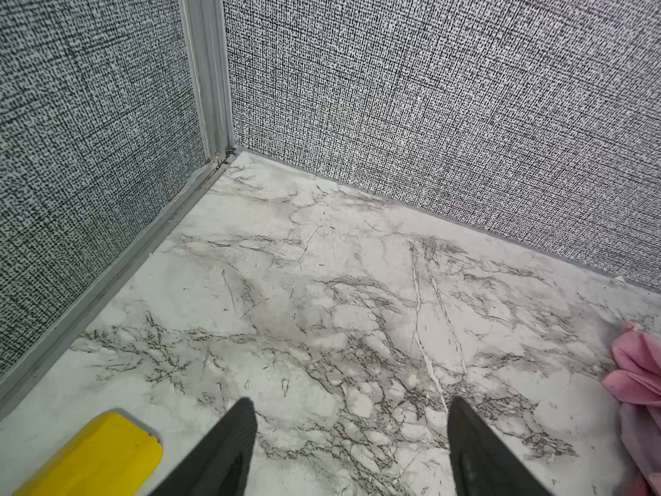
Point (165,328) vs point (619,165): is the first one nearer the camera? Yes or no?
yes
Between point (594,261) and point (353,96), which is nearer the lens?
point (353,96)
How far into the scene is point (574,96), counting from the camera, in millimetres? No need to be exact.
377
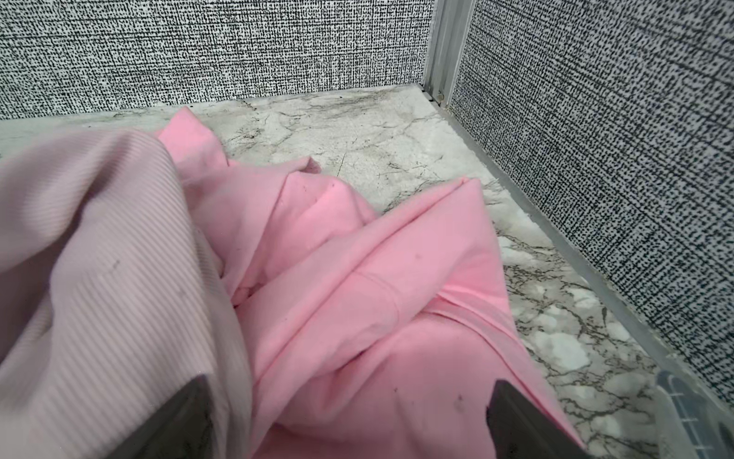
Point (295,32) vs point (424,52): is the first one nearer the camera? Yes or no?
yes
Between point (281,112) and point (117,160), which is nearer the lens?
point (117,160)
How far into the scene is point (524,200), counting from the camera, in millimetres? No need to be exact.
355
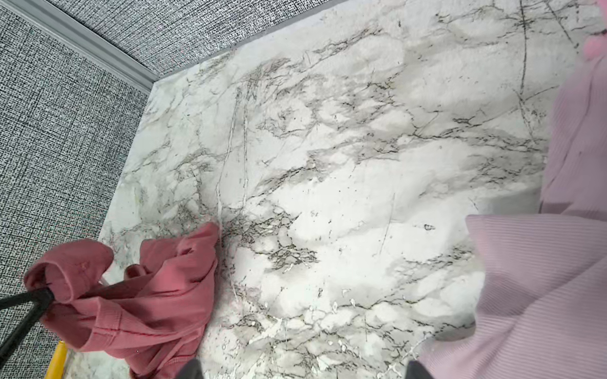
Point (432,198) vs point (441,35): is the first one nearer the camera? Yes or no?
yes
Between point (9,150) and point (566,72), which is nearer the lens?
point (566,72)
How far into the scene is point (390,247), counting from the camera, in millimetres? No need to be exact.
299
